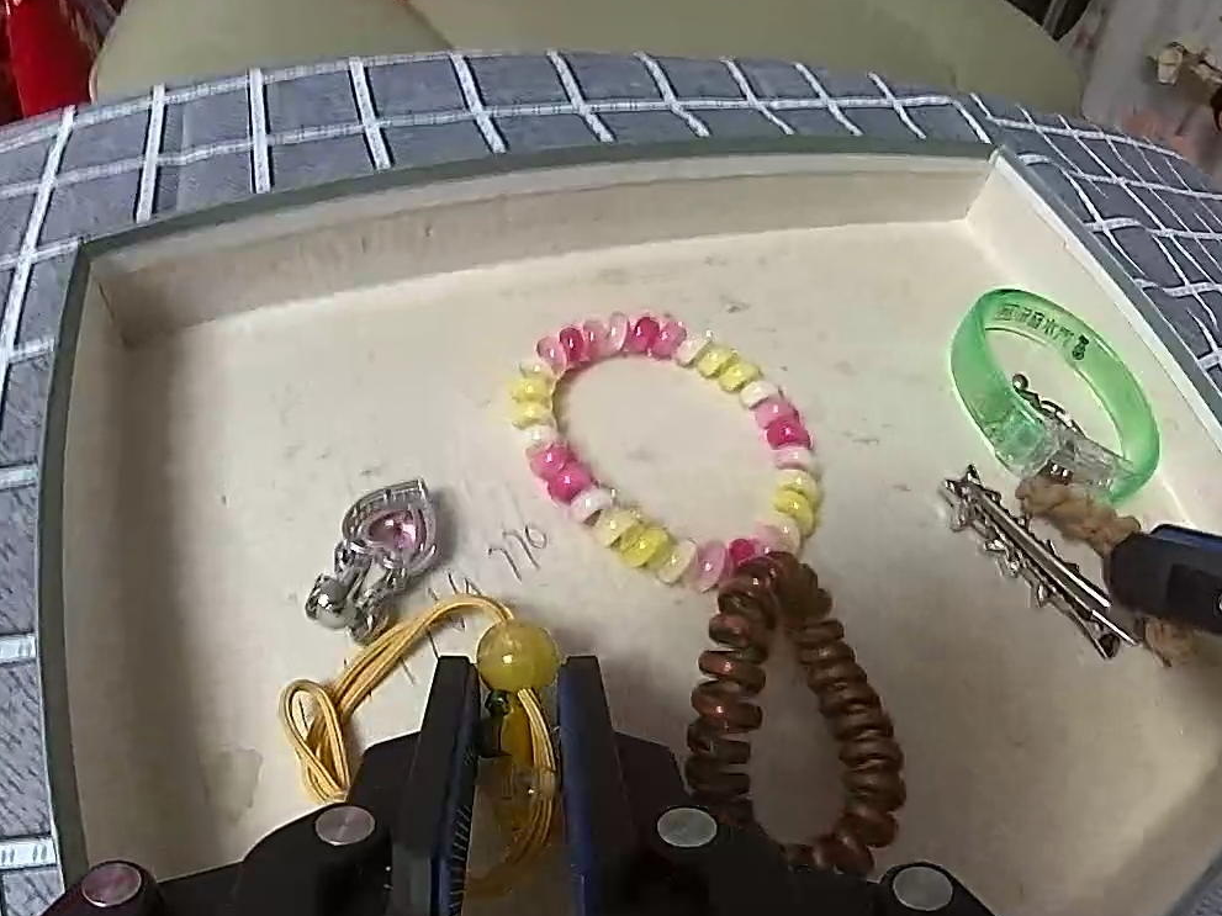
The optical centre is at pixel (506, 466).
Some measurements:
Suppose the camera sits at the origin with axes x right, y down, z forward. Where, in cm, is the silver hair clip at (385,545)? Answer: (-2.5, 1.1, 14.0)
